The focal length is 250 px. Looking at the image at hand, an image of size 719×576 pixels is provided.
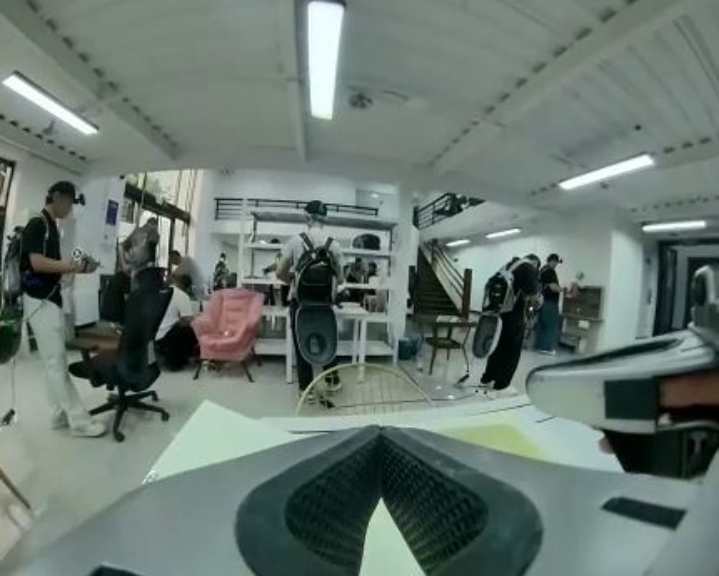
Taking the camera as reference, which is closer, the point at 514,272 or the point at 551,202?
the point at 514,272

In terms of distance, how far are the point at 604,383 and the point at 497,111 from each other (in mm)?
2814

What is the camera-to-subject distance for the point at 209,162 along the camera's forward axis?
3.123 metres

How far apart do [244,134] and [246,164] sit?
1.513 ft

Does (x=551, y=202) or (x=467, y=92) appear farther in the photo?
(x=551, y=202)

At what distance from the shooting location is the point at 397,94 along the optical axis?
1.777m

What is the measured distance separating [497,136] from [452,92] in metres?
0.914

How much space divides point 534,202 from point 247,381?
501.8 cm

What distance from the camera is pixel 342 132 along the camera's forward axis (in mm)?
2826

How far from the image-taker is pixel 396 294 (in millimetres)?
3430

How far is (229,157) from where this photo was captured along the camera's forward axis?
10.352 feet

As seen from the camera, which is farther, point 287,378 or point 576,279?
point 576,279

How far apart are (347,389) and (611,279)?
475.4 cm

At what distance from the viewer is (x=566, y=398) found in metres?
0.095

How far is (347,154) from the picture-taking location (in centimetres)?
337.7

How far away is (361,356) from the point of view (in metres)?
2.454

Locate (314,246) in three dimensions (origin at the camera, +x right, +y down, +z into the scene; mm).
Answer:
(-314, -293, 1758)

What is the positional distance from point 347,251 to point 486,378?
2049mm

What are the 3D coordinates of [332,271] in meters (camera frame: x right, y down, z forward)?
(-0.189, -0.119, 1.790)

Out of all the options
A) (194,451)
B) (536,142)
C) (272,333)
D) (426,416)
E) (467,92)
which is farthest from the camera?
(272,333)

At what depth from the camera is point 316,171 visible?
339.2 centimetres

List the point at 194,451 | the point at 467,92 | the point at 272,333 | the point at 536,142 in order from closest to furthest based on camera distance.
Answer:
the point at 194,451
the point at 467,92
the point at 536,142
the point at 272,333

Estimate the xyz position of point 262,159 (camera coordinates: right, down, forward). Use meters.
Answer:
(-1.340, -1.783, 3.245)
